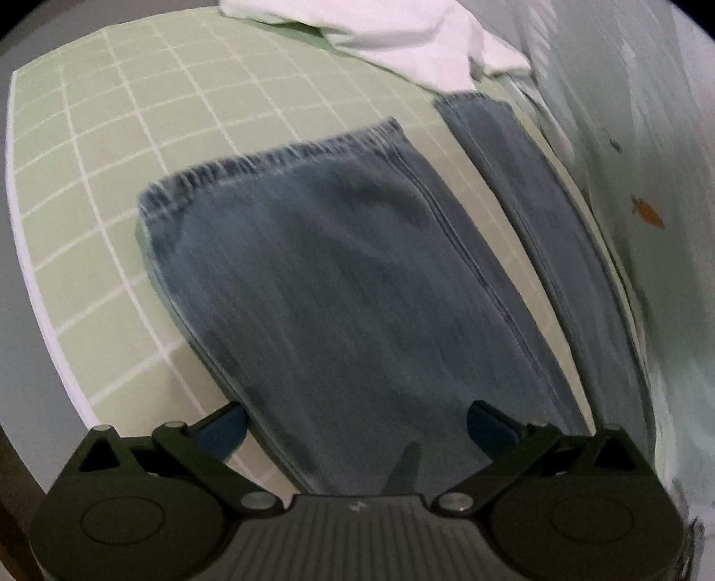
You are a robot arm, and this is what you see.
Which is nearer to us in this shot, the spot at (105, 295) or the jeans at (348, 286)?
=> The spot at (105, 295)
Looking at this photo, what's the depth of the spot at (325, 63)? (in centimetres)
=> 23.9 cm
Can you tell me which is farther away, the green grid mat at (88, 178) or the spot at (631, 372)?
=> The spot at (631, 372)
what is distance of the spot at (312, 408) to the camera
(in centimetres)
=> 16.0 cm
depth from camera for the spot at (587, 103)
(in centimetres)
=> 34.6 cm
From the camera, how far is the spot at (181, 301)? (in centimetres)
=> 14.3 cm
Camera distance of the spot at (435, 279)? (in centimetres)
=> 22.5 cm
